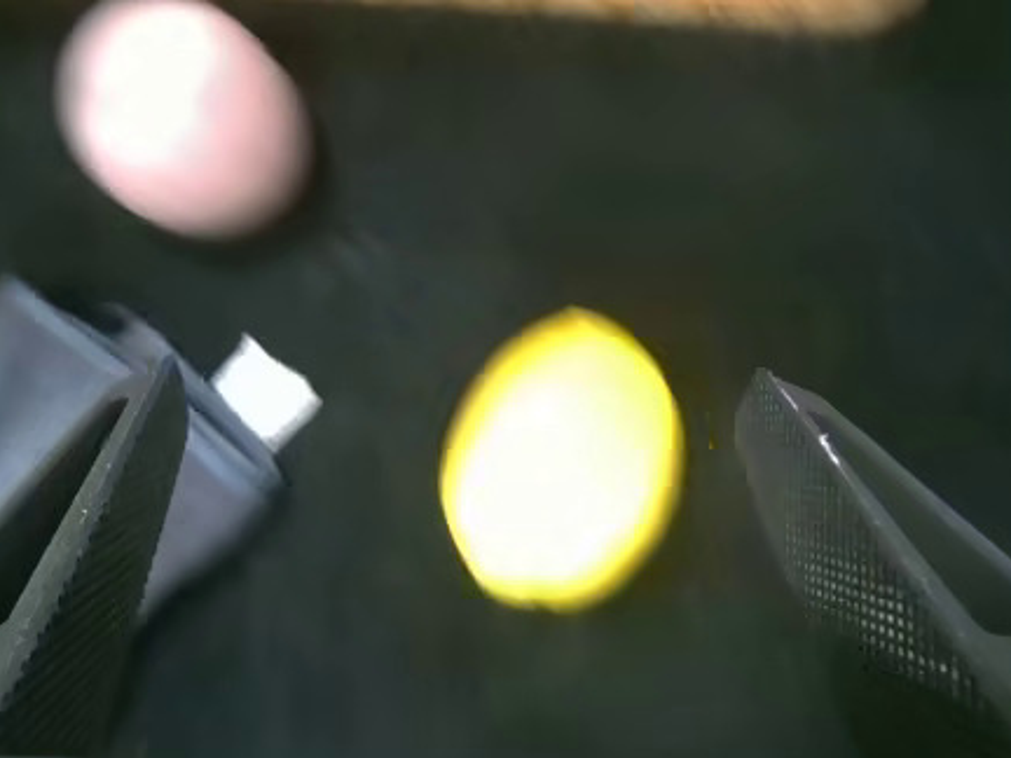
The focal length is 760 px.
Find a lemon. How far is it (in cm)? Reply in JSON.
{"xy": [562, 457], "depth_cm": 19.8}
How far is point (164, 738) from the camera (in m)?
0.253
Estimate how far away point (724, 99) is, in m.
0.249
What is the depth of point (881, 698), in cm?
8.7
